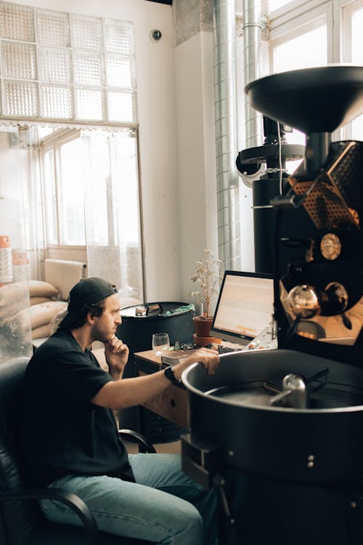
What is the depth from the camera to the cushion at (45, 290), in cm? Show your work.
Opposite edges: (28, 288), (57, 289)
Real size parallel to the image plane ≈ 32.4 cm
Size in pixels = sqrt((57 - 28)^2 + (289 - 288)^2) = 29 px
Focal length ≈ 540 px
Depth = focal length * real size / size in pixels = 540 * 32.4 / 29 = 603.3 cm
